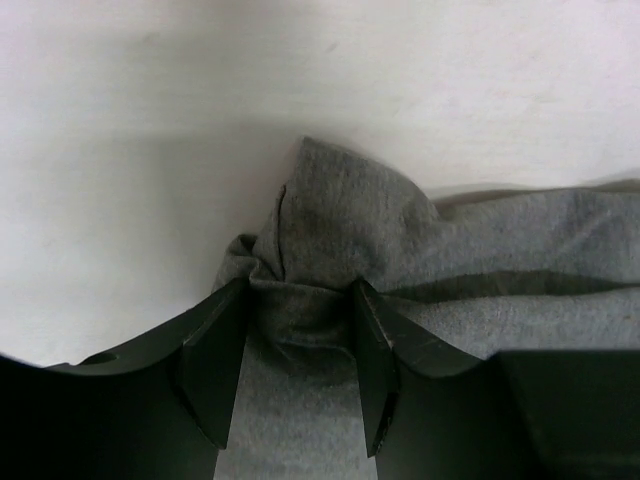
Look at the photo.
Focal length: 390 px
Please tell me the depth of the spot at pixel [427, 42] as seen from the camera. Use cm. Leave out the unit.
11
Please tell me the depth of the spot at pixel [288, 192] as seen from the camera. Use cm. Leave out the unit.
13
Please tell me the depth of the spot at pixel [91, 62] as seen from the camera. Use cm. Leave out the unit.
10
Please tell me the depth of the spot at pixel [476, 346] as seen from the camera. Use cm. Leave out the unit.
15
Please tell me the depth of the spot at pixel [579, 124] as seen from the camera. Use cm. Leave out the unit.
14
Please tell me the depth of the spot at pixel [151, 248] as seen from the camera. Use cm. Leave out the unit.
14
